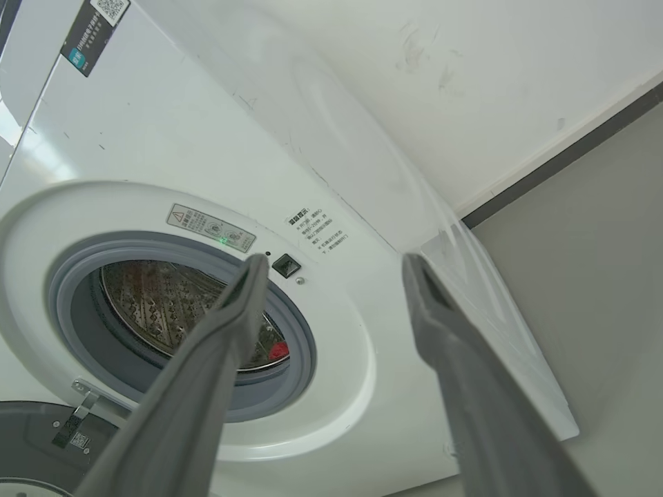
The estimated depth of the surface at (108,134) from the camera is 10.4 inches.
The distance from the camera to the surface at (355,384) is 17.7 inches.
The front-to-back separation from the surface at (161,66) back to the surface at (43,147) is 1.7 inches.
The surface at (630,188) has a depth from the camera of 26.4 inches.
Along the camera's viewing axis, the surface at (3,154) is 11.1 inches out.
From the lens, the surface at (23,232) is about 13.6 inches away.
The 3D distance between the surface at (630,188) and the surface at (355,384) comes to 26.9 inches.
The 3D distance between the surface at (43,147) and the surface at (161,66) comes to 5.3 inches.
